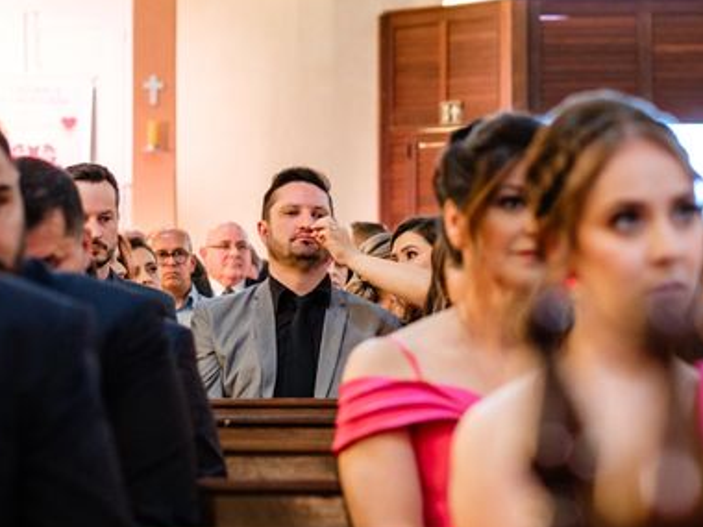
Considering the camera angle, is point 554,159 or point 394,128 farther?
point 394,128

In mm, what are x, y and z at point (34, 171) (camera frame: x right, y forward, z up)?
(-779, 4191, 227)

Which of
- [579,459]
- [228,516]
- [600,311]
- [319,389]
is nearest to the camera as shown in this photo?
[579,459]

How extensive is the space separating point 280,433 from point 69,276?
1600mm

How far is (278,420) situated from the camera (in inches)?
204

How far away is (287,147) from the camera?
549 inches

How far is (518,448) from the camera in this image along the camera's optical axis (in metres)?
2.16

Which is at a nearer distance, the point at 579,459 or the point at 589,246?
the point at 579,459

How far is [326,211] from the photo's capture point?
279 inches

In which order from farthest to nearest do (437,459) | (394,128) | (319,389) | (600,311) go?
1. (394,128)
2. (319,389)
3. (437,459)
4. (600,311)

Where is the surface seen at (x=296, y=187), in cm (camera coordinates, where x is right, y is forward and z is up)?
(-22, 705, 31)

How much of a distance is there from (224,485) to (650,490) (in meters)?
2.92

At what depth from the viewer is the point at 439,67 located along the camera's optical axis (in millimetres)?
13236

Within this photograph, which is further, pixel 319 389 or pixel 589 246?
pixel 319 389

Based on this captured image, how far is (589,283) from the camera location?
2616mm

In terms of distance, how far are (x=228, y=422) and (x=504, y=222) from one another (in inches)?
83.6

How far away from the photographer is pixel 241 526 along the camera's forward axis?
12.8 ft

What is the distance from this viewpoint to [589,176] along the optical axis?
2630 mm

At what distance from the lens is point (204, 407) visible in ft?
14.2

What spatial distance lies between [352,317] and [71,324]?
14.0ft

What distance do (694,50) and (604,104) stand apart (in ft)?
34.2

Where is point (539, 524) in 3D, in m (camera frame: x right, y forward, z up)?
(0.13, 1.15, -0.17)

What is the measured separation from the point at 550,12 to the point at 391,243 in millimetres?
5451
